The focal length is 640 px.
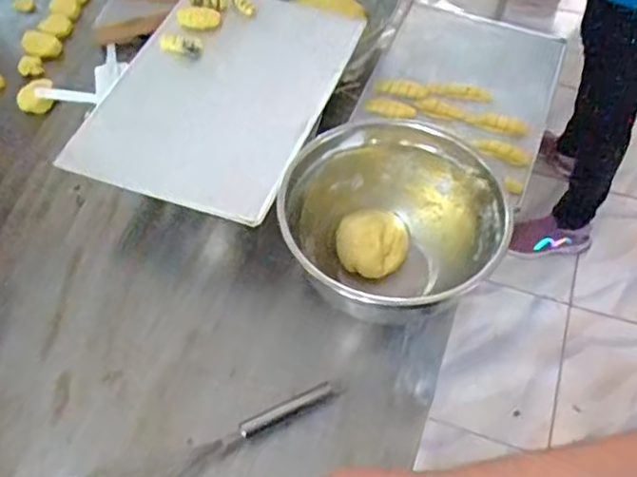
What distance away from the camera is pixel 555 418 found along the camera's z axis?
56.58 inches

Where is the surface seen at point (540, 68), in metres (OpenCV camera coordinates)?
(0.335, -0.256, 0.963)

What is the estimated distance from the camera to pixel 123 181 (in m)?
0.691

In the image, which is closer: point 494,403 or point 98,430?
point 98,430

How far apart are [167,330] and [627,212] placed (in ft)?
4.672

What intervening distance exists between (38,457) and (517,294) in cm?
123.2

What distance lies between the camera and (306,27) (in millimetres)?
813

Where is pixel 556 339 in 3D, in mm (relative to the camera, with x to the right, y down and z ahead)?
(568, 242, 1521)

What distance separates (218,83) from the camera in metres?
0.781

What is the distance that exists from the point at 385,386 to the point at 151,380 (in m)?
0.248

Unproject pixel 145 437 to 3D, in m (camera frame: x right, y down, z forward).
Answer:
(-0.173, 0.200, 0.641)

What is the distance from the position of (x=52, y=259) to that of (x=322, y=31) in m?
0.436

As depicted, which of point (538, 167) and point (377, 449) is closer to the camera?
point (377, 449)

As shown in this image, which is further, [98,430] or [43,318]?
[43,318]

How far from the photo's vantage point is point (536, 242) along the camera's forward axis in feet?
5.383

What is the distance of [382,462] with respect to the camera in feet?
2.139

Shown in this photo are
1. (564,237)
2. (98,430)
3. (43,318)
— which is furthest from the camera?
(564,237)

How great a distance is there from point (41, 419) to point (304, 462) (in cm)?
27.6

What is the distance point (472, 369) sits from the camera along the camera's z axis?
1472 millimetres

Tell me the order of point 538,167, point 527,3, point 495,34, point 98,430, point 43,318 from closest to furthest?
point 98,430 → point 43,318 → point 495,34 → point 538,167 → point 527,3

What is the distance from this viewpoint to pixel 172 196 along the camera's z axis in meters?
0.690

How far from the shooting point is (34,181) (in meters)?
0.819

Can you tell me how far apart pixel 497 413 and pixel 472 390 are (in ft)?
0.240
